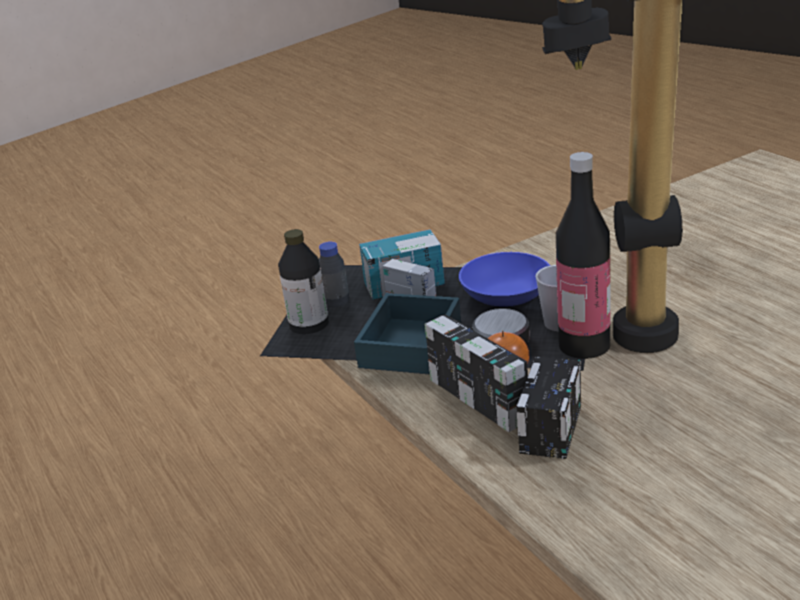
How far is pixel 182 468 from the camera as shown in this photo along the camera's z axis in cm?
232.8

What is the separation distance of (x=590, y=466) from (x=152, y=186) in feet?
9.849

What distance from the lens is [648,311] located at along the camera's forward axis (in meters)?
1.446

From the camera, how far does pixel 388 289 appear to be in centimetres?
165.2

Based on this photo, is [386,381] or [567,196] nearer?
[386,381]

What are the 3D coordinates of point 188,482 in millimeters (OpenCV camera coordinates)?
(-482, 416, 2280)

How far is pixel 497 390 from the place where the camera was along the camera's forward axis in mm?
1317

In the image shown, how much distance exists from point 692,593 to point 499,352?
40.2 cm

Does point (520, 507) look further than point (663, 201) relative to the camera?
No

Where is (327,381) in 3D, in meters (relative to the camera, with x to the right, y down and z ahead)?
(-0.187, 0.210, 2.584)

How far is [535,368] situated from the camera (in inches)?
52.09

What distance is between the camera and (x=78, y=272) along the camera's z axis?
3.311m

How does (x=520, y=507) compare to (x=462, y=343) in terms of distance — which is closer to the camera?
(x=520, y=507)

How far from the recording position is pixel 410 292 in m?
1.625

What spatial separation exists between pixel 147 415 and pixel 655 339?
1503 millimetres

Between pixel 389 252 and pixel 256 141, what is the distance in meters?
2.723

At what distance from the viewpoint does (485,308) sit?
1623mm
